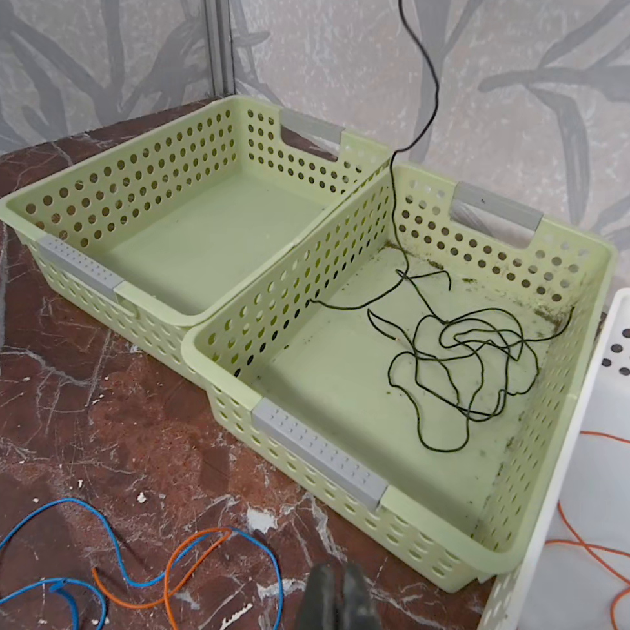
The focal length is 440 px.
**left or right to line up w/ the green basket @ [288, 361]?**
Left!

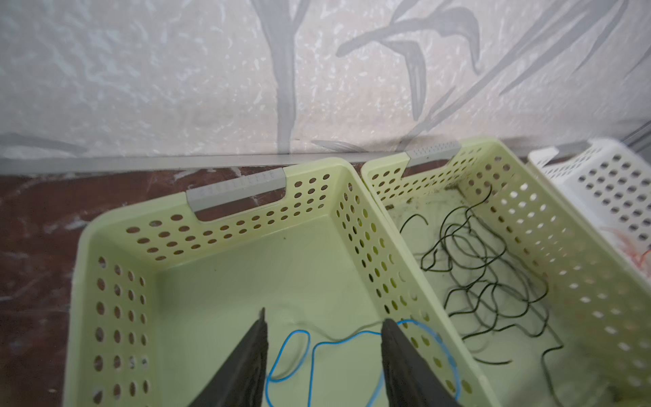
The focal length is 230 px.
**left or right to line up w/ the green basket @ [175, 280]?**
Left!

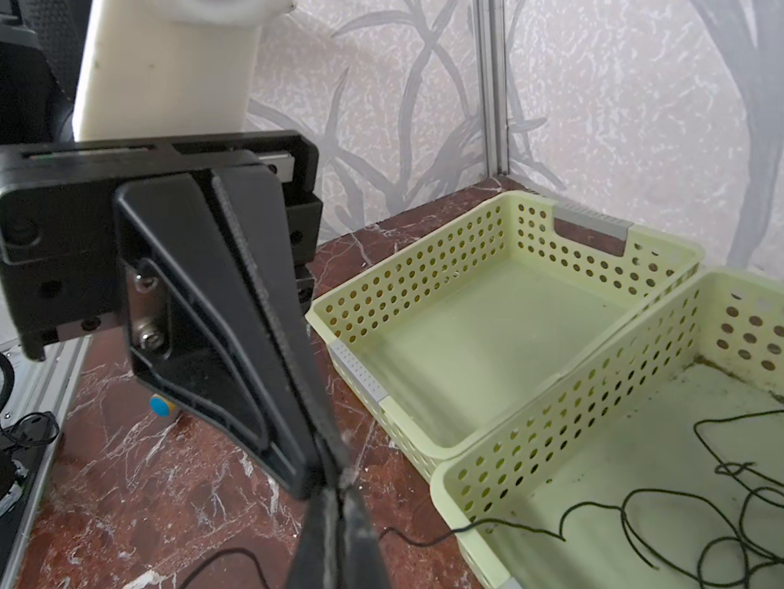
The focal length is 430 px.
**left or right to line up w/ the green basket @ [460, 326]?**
Right!

